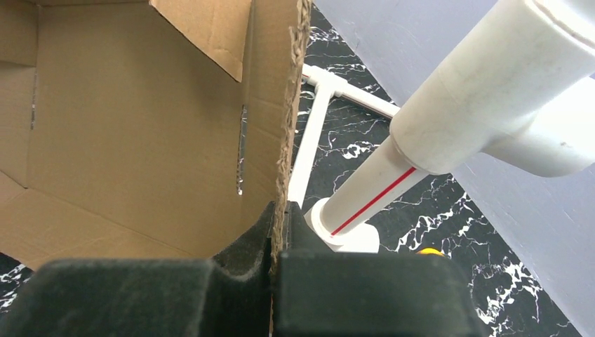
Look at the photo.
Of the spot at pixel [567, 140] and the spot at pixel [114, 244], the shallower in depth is the spot at pixel [567, 140].
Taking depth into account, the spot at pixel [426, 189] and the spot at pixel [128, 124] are 45.4 cm apart.
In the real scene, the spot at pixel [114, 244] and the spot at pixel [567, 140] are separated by 27.4 cm, point to point.
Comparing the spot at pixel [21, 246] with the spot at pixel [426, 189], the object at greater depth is the spot at pixel [426, 189].
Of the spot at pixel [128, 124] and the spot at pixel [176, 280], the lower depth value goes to the spot at pixel [176, 280].
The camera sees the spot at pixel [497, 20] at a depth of 8.8 cm.
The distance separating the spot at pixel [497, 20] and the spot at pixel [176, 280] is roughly 10.6 cm.
